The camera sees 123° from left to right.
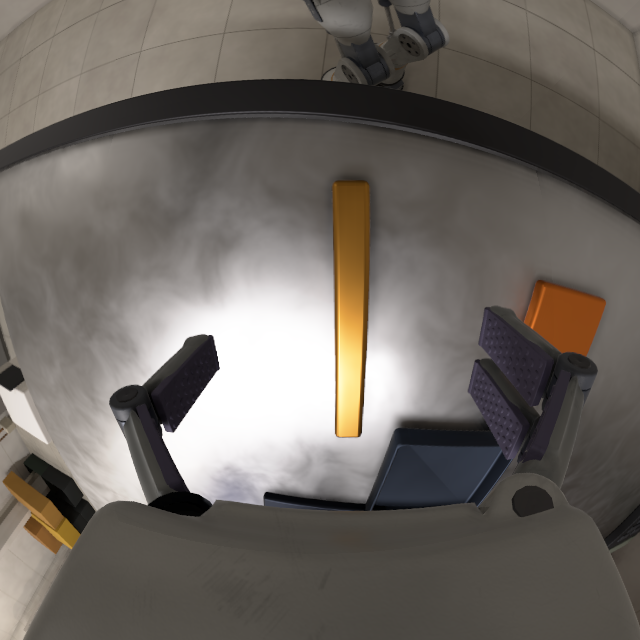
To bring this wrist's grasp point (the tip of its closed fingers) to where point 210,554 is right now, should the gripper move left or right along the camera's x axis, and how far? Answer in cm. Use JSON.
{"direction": "left", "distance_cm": 2.6}

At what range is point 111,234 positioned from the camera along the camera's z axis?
19.6cm

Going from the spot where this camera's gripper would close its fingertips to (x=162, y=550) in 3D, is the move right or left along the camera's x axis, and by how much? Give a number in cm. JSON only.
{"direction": "left", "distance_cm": 3.2}

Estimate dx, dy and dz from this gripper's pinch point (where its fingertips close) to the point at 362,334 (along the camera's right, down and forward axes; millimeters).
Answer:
(16, -5, 61)

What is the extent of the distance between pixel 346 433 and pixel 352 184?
180 mm

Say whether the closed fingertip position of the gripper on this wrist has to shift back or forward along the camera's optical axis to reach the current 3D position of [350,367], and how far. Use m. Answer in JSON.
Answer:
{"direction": "forward", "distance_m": 0.071}

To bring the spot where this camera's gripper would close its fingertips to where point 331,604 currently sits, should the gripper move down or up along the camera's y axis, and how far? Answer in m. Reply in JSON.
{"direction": "down", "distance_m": 0.016}

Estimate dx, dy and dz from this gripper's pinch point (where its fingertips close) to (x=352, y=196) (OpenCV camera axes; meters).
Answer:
(0.007, -0.084, 0.029)

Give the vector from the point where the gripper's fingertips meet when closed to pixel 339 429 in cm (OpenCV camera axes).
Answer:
(0.4, 7.1, 9.3)

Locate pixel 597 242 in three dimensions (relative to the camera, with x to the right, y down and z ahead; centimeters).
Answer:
(22.9, -6.4, 16.4)

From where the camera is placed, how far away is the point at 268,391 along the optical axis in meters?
0.238

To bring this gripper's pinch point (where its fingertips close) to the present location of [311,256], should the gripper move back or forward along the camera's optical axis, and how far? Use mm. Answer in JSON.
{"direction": "forward", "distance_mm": 64}

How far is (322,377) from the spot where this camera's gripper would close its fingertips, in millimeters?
104

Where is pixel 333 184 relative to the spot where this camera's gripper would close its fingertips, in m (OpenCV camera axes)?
(-0.004, -0.092, 0.028)

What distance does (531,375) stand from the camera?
0.079 m

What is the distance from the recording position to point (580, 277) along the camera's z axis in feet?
0.580

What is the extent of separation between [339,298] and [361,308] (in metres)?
0.015

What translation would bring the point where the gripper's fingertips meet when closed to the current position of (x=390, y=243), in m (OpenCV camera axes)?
(0.034, -0.064, 0.056)

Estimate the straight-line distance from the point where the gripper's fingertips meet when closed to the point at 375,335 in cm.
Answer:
8.7

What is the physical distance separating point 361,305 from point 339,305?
0.54 inches
